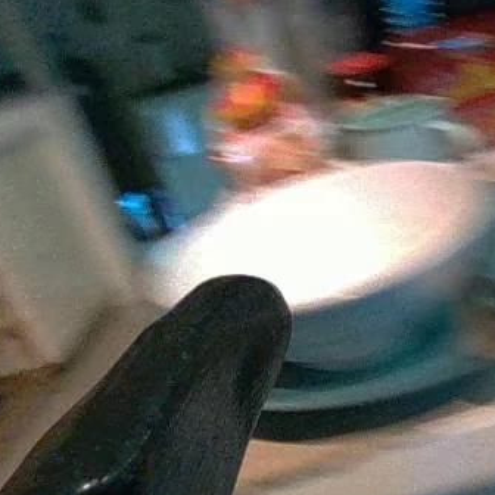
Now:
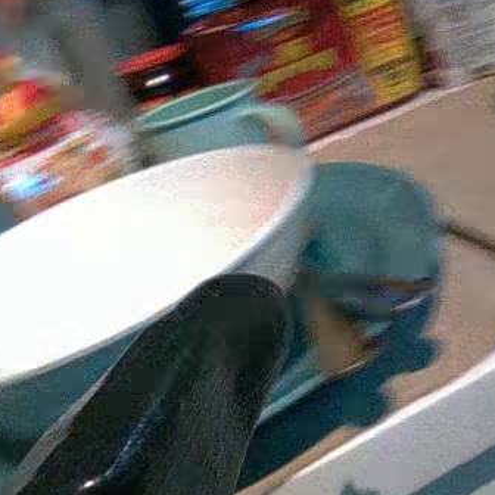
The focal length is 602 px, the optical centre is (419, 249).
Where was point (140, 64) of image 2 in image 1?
[349, 68]
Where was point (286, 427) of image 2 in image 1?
[429, 398]
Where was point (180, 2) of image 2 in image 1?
[388, 13]
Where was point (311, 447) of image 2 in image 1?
[447, 418]
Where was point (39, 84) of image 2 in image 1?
[267, 78]
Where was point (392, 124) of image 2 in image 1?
out of view
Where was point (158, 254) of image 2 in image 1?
[348, 237]
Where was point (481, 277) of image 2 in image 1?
out of view
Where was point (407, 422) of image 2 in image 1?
out of view
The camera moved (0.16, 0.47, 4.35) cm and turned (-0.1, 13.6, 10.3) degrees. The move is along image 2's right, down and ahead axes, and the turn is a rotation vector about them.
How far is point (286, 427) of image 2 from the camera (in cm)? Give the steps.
Match in image 1: (429, 398)
Lens distortion: small
With the camera's turn undone = (429, 398) rotated by (0.1, -13.6, -10.3) degrees = (312, 408)
Disparity in x = 312 - 286 = 26 px
Pixels from centre = 312 - 419 = -107 px
Depth = (focal length * move right - pixels from centre * move ahead) / disparity = (602 * 0.16 - (-107) * 4.35) / 26 = (96.32 - (-465.45)) / 26 = 561.77 / 26 = 21.6 cm
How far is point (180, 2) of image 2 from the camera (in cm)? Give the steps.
Match in image 1: (388, 13)
Lens distortion: small
With the camera's turn undone = (388, 13) rotated by (0.1, -13.6, -10.3) degrees = (196, 23)
Disparity in y = 23 - 2 = 21 px
Pixels from centre = 23 - 249 = -226 px
Depth = (focal length * move down - pixels from centre * move ahead) / disparity = (602 * 0.47 - (-226) * 4.35) / 21 = (282.94 - (-983.1)) / 21 = 1266.04 / 21 = 60.3 cm
